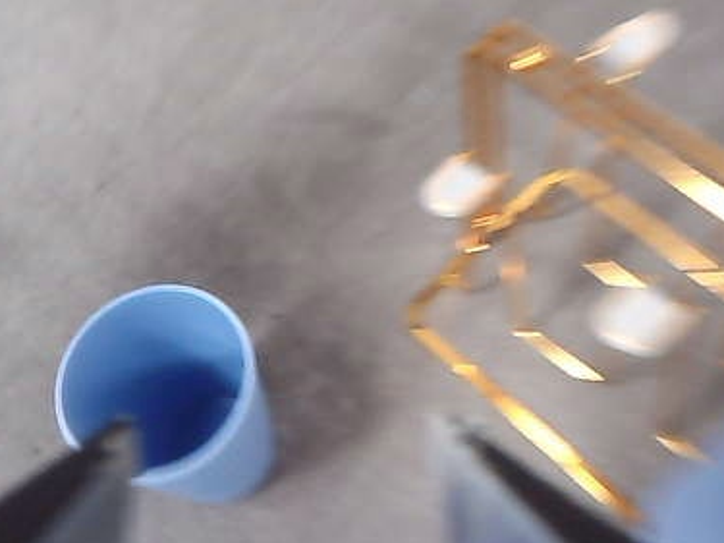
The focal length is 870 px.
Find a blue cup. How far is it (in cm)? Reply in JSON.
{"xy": [163, 356], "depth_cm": 41.2}
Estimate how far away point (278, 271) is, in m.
0.49
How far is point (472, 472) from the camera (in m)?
0.12
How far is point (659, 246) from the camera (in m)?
0.46
